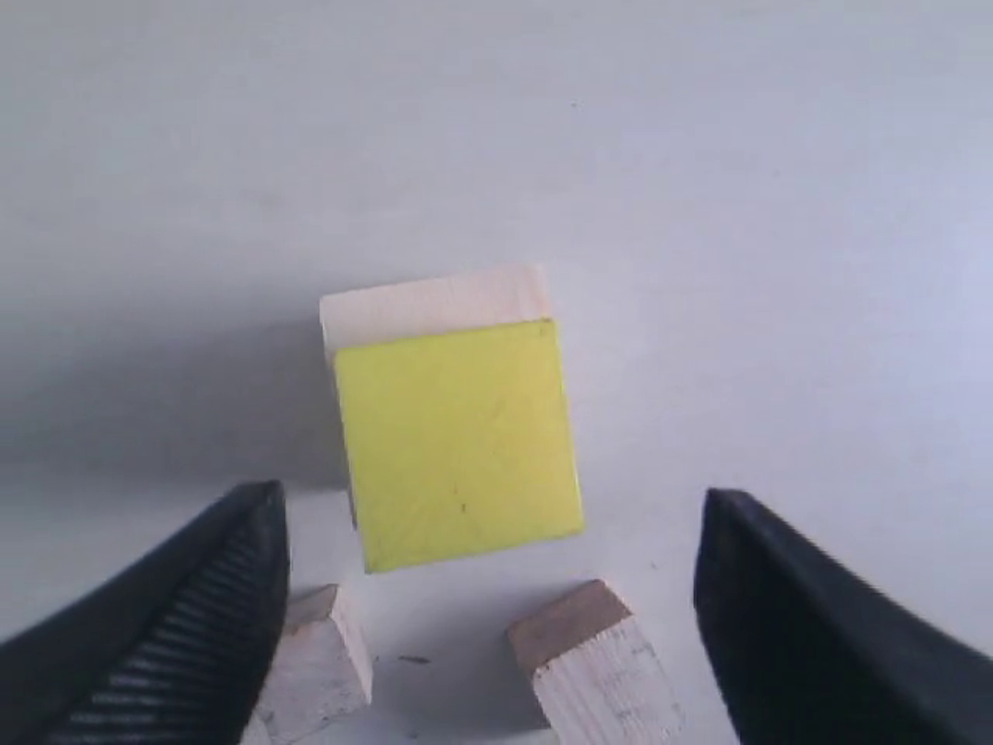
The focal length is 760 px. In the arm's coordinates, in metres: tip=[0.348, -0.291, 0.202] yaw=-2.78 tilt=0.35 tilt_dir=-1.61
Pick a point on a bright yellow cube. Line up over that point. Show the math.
Bright yellow cube: at (456, 418)
Spot straight below the gripper: (454, 445)
Offset right in the image ≈ 0.001 m
Offset up in the image ≈ 0.007 m
Image right, in the arm's axes = (cos(yaw), sin(yaw)) = (cos(-2.78), sin(-2.78)) = (-0.935, -0.354)
Image up, in the arm's axes = (-sin(yaw), cos(yaw)) = (0.354, -0.935)
Move = offset right · image right + offset up · image up = 0.001 · (-0.935, -0.354) + 0.007 · (0.354, -0.935) = (0.002, -0.007) m
Goal = tip + move = (0.348, -0.291) + (0.002, -0.007) = (0.350, -0.298) m
Distance to move = √(0.002² + (-0.007)²) = 0.007 m
Lined up to begin with (within 0.02 m)? 0.007 < 0.02, so yes
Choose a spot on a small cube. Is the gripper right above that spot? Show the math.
Small cube: at (318, 682)
Spot straight below the gripper: (454, 445)
Offset right in the image ≈ -0.043 m
Offset up in the image ≈ -0.107 m
Image right, in the arm's axes = (cos(yaw), sin(yaw)) = (cos(-2.78), sin(-2.78)) = (-0.935, -0.354)
Image up, in the arm's axes = (-sin(yaw), cos(yaw)) = (0.354, -0.935)
Move = offset right · image right + offset up · image up = -0.043 · (-0.935, -0.354) + (-0.107) · (0.354, -0.935) = (0.002, 0.115) m
Goal = tip + move = (0.348, -0.291) + (0.002, 0.115) = (0.350, -0.176) m
Distance to move = √(0.002² + 0.115²) = 0.115 m
Lined up (within 0.02 m)? 0.115 ≥ 0.02, so no
